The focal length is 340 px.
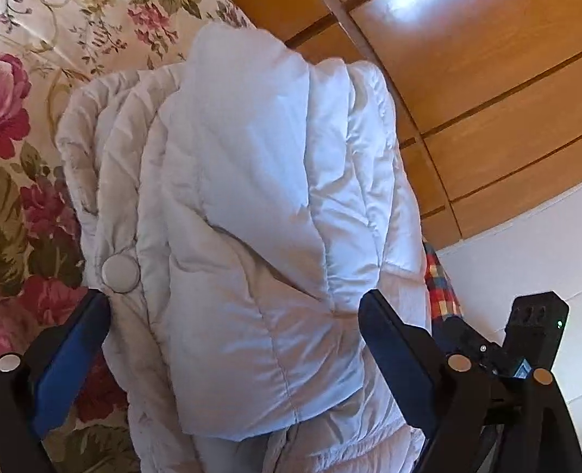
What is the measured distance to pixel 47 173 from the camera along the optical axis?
0.439ft

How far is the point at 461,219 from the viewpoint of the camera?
3.834 ft

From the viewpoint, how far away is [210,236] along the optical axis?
0.347 ft

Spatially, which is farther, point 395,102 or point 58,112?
point 395,102

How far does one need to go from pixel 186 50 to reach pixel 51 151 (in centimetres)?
19.9

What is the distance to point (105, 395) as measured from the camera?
12.0cm

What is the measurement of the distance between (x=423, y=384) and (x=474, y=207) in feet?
4.00

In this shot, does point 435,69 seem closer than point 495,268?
Yes

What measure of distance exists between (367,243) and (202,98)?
0.286 ft

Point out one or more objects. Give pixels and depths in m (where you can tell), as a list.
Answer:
- white wall (562, 232)
- red checked cloth (439, 287): 0.836 m
- small white quilted jacket (256, 255): 0.110 m

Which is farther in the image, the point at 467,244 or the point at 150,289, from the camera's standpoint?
the point at 467,244

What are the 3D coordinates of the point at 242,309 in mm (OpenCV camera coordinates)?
(-14, 22, 99)

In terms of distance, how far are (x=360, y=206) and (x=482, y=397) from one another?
0.09 m

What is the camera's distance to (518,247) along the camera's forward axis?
1.21 metres

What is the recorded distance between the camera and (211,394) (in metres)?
0.10

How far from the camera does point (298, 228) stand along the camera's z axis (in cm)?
11.5

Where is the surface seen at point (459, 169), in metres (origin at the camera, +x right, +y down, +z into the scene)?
(0.507, -0.183, 0.891)

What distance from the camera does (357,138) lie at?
0.15 metres
